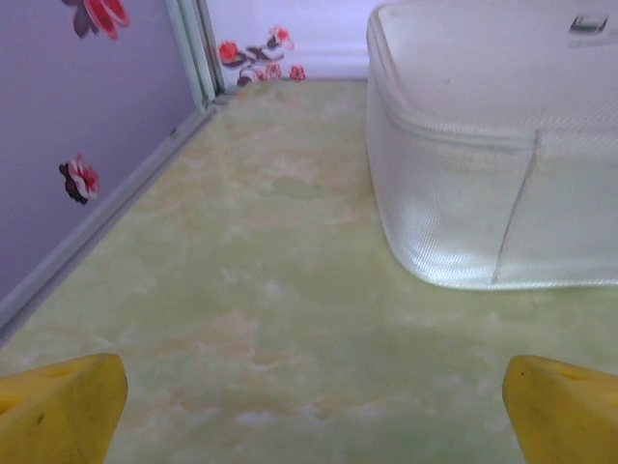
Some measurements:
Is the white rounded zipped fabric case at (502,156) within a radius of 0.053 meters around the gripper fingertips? No.
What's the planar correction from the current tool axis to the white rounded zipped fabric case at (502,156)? 0.074 meters right, then 0.026 meters up.
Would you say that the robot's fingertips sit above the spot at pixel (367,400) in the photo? Yes.
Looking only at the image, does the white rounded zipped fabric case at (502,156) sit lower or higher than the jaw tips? Higher.
